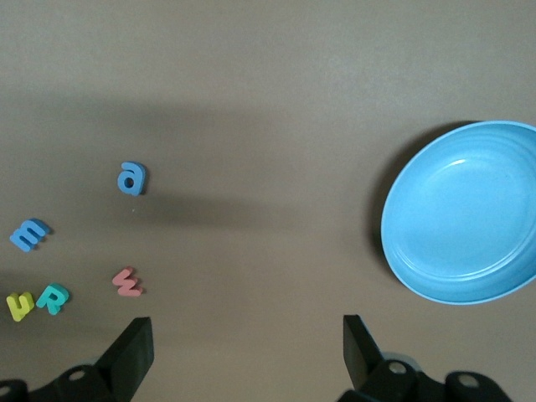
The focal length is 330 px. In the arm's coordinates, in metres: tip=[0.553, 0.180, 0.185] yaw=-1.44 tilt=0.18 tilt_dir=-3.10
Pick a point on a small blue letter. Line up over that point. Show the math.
Small blue letter: at (131, 179)
Spot straight below the gripper: (260, 206)
Offset right in the image ≈ -0.133 m
Offset up in the image ≈ 0.032 m
Image right, in the arm's axes = (cos(yaw), sin(yaw)) = (cos(-1.44), sin(-1.44)) = (0.130, -0.991)
Image up, in the arm's axes = (-sin(yaw), cos(yaw)) = (0.991, 0.130)
Move = offset right × image right + offset up × image up = -0.133 × (0.130, -0.991) + 0.032 × (0.991, 0.130) = (0.014, 0.136) m
New position = tip + move = (0.553, 0.180) + (0.014, 0.136) = (0.567, 0.316) m
Distance to move = √(0.014² + 0.136²) = 0.137 m
Lined up already (within 0.02 m)? 0.137 ≥ 0.02, so no
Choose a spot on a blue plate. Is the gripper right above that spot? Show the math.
Blue plate: at (458, 218)
Spot straight below the gripper: (260, 206)
Offset right in the image ≈ 0.214 m
Offset up in the image ≈ -0.015 m
Image right, in the arm's axes = (cos(yaw), sin(yaw)) = (cos(-1.44), sin(-1.44)) = (0.130, -0.991)
Image up, in the arm's axes = (-sin(yaw), cos(yaw)) = (0.991, 0.130)
Move = offset right × image right + offset up × image up = 0.214 × (0.130, -0.991) + (-0.015) × (0.991, 0.130) = (0.013, -0.214) m
New position = tip + move = (0.553, 0.180) + (0.013, -0.214) = (0.566, -0.034) m
Distance to move = √(0.013² + (-0.214)²) = 0.214 m
Lined up (within 0.02 m)? 0.214 ≥ 0.02, so no
